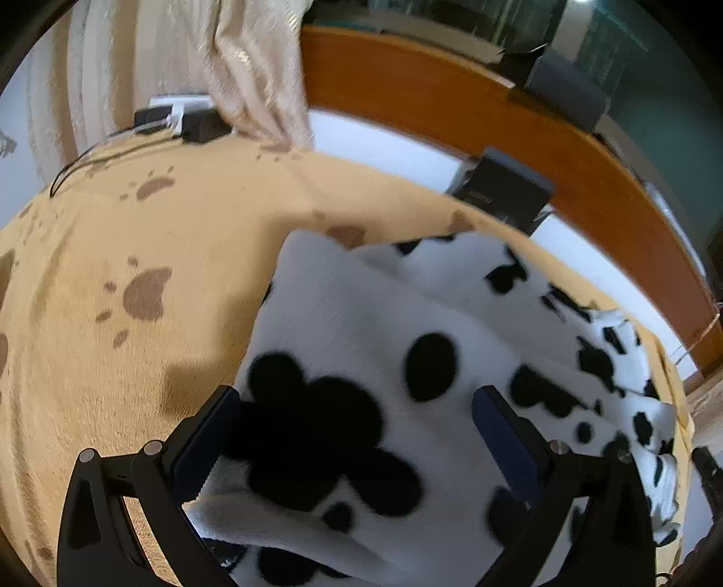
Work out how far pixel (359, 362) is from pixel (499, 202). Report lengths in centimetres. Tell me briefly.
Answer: Pixel (499, 202) lies at a distance from pixel (359, 362) of about 27.1 centimetres.
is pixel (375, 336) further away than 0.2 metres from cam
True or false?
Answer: false
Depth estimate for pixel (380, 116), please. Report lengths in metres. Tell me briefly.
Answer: Pixel (380, 116) lies at roughly 0.272 metres from the camera.
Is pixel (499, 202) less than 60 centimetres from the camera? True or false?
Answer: true
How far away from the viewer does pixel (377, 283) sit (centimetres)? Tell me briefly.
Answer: Measured from the camera, pixel (377, 283) is 14.0 centimetres away.
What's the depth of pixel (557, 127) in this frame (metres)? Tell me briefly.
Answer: Relative to the camera, pixel (557, 127) sits at a depth of 0.193 metres.
